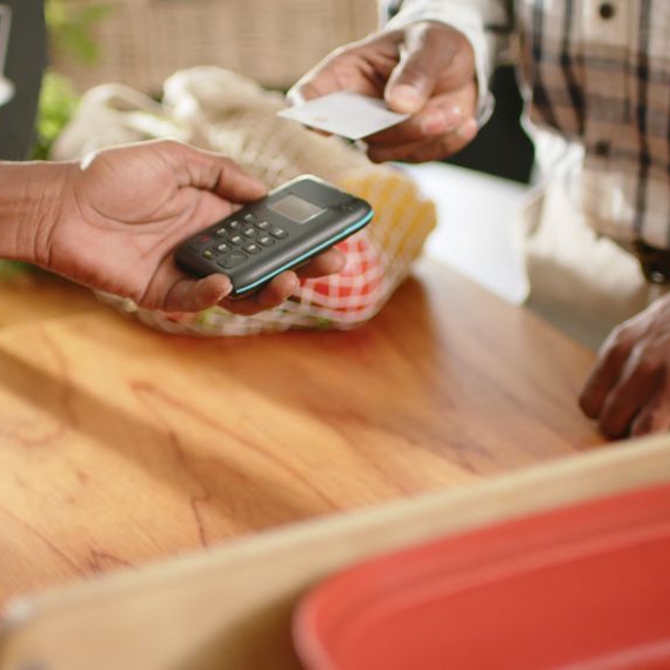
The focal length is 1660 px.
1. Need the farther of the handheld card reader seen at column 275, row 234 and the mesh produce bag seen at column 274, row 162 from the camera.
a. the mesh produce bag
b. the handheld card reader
a
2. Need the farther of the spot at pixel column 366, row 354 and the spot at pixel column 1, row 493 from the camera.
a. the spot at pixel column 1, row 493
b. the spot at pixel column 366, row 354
b
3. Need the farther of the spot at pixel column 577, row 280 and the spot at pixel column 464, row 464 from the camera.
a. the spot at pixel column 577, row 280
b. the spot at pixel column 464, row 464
a
